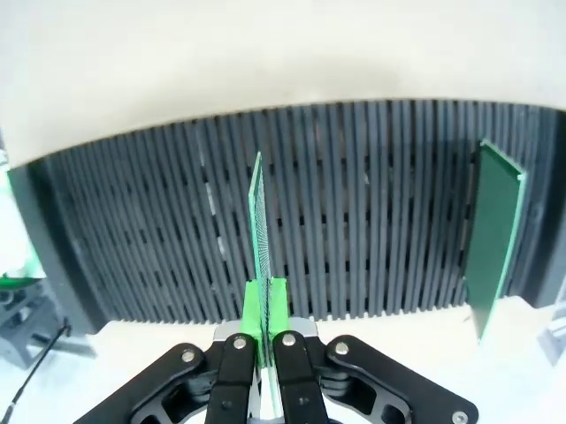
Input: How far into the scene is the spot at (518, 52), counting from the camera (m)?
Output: 0.177 m or so.
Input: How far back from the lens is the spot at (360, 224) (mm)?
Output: The spot at (360, 224) sits about 227 mm away.
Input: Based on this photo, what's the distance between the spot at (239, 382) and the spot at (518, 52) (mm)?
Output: About 281 mm.
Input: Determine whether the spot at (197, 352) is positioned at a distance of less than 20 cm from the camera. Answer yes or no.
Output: Yes
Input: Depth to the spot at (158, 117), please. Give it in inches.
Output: I'd say 8.7 in.
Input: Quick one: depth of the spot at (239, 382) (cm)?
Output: It's 8.3 cm away.
